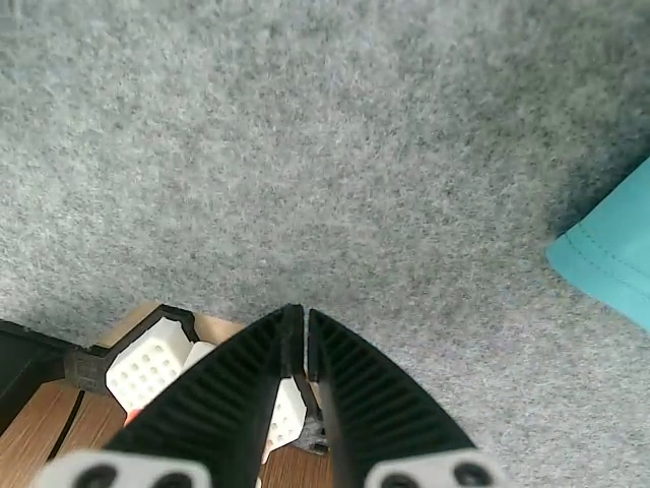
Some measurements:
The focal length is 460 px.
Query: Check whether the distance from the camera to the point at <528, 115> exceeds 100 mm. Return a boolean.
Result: true
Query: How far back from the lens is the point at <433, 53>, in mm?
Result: about 153 mm
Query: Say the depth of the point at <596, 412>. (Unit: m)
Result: about 0.240 m
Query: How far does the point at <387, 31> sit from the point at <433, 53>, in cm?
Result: about 1.7 cm
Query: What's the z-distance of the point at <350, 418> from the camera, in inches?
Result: about 3.6 in
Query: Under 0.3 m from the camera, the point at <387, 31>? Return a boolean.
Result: true
